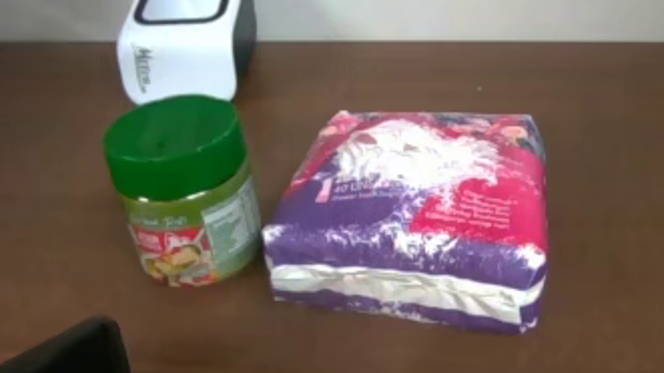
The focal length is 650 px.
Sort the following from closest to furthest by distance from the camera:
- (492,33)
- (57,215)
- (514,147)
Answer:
(514,147), (57,215), (492,33)

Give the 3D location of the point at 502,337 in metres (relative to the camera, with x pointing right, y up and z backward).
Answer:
(0.082, -0.073, -0.312)

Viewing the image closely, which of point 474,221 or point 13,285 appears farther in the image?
point 13,285

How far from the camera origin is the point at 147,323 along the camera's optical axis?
14.02 inches

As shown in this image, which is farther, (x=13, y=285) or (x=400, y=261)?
(x=13, y=285)

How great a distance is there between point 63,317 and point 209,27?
247 mm

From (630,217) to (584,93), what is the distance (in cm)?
16.2

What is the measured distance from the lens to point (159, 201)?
33.1 centimetres

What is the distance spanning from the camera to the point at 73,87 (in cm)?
60.7

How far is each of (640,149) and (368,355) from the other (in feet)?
0.809

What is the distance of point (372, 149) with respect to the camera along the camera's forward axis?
0.330 m

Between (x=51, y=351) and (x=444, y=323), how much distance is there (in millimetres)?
255

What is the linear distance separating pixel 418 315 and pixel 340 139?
10.0 centimetres

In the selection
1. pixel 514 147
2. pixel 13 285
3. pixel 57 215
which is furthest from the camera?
pixel 57 215

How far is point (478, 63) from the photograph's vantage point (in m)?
0.565

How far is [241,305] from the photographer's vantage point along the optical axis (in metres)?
0.357

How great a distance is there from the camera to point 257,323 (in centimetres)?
34.4

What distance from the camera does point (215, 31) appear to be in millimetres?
518

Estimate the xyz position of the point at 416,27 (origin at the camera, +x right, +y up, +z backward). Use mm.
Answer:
(81, 153, -613)

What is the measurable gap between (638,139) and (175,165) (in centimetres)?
31.1

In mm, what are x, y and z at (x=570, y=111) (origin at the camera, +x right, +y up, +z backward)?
(183, 57, -477)

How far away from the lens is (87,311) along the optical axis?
1.212 ft
